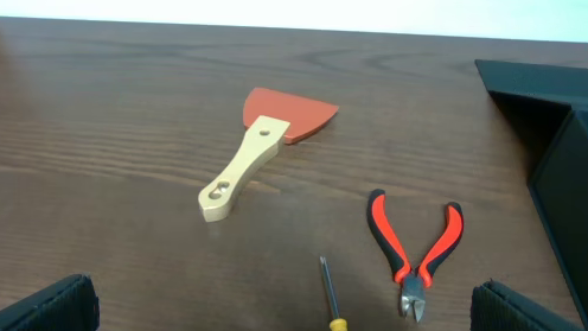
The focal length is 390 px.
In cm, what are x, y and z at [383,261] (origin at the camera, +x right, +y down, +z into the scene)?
(6.4, 6.9, 27.8)

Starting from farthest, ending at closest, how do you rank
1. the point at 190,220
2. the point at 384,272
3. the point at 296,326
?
the point at 190,220, the point at 384,272, the point at 296,326

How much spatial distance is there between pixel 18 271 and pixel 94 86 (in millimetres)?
264

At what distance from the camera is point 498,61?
51.7 centimetres

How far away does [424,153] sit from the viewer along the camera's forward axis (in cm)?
37.0

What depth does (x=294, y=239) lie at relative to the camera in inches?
11.51

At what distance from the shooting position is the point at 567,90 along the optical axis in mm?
457

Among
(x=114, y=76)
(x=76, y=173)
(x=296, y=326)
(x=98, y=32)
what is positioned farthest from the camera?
(x=98, y=32)

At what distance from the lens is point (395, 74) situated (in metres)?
0.487

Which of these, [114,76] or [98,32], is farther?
[98,32]

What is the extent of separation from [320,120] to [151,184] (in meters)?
0.172

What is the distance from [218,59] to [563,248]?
1.406 ft

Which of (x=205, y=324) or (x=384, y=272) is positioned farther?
(x=384, y=272)

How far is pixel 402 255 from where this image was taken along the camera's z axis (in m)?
0.268

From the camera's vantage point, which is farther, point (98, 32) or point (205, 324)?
point (98, 32)

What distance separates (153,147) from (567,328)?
14.09 inches

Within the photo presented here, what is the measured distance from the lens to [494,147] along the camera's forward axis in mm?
378

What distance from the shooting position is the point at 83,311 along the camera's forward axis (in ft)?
0.293

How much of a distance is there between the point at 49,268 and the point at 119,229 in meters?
0.053

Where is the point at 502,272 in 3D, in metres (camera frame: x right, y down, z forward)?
(0.146, 0.075, 0.272)

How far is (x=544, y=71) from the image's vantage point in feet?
1.617

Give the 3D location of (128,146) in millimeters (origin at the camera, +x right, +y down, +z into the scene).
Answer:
(-162, -19, 373)

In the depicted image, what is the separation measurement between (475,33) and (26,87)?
24.29 inches
